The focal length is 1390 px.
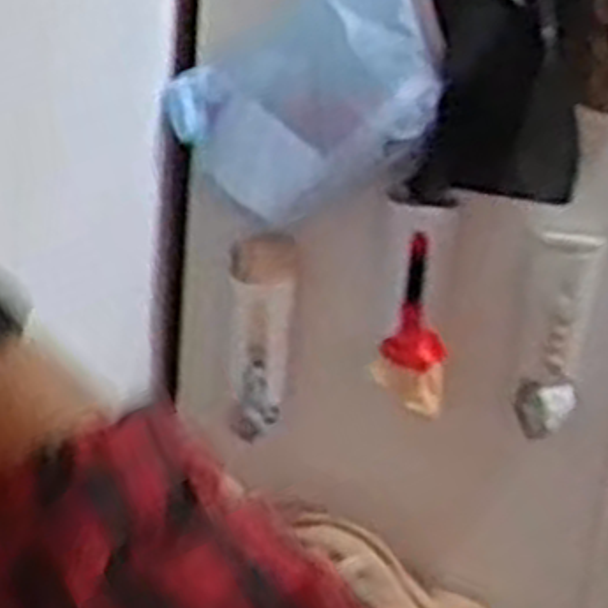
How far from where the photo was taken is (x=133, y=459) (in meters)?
0.316

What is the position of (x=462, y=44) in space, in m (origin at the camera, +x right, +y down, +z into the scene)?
(0.207, -0.337, 1.846)

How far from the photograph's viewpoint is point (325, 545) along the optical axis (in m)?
2.032

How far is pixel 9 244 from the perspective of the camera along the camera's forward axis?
6.738 ft

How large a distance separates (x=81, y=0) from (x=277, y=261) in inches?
17.61

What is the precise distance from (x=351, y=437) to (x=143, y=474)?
174.0 centimetres

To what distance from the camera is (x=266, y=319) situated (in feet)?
6.591

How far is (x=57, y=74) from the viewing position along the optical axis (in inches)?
76.67

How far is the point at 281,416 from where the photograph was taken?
205.9 cm

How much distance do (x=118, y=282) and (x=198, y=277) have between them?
0.115 m

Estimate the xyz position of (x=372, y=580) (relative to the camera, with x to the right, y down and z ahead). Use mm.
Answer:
(103, 415, 2056)

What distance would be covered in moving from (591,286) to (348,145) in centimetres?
40.1

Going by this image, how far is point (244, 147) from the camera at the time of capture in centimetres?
190.7

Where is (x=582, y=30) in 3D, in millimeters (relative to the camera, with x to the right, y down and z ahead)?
(354, -345, 1799)

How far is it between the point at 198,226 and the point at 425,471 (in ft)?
1.598

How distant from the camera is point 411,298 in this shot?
1.969 m

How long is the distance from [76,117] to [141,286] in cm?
25.2

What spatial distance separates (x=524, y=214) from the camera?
1.901 m
